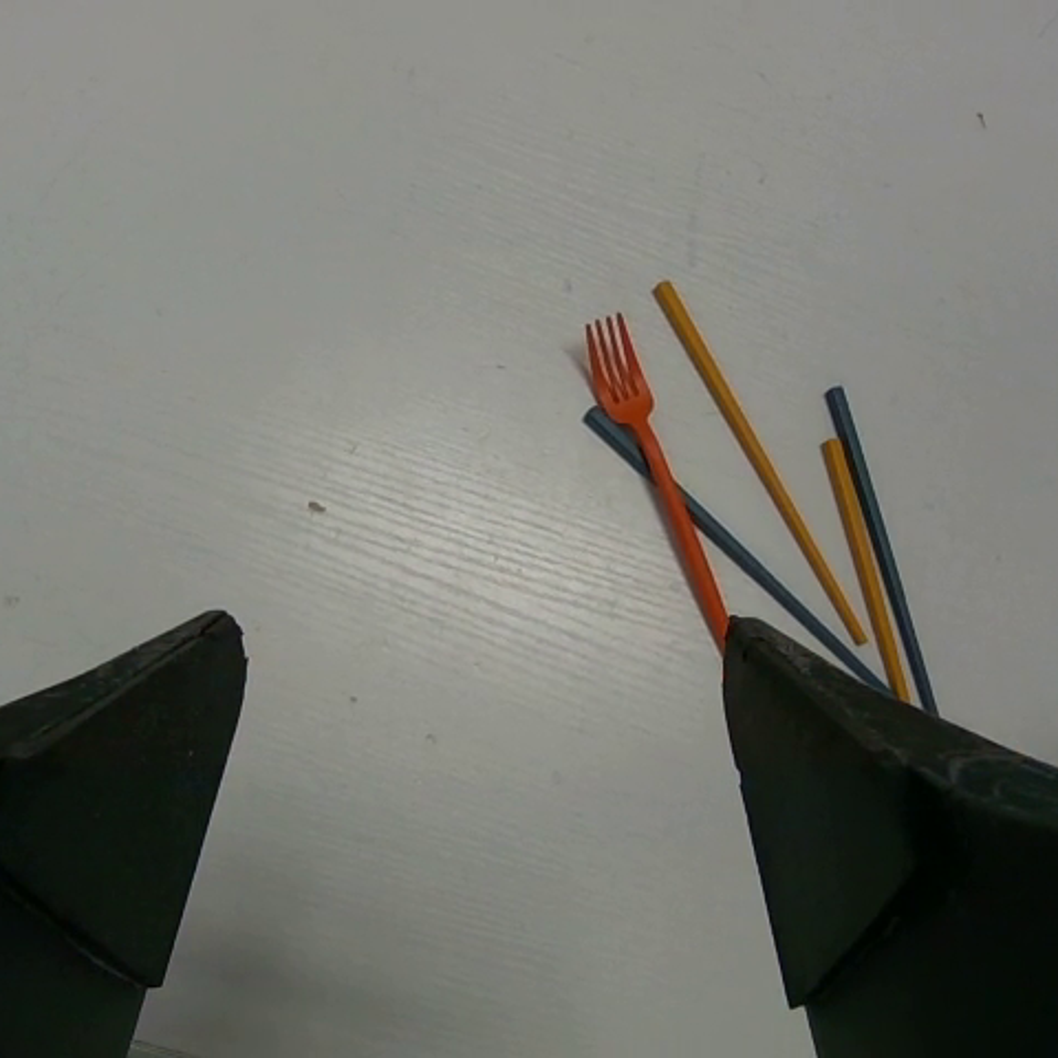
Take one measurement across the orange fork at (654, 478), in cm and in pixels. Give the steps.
Physical size ~ 14.9 cm
Opposite edges: (597, 323), (714, 639)
Size in the image = sqrt((714 - 597)**2 + (639 - 323)**2) = 337 px
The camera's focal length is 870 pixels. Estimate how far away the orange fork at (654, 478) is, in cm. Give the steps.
Distance = focal length * physical size / size in the image = 870 * 14.9 / 337 = 38.5 cm
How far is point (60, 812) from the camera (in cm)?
9.1
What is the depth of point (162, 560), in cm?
34.3
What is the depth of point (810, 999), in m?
0.104
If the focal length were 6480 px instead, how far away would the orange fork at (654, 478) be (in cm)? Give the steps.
Distance = focal length * physical size / size in the image = 6480 * 14.9 / 337 = 286.5 cm
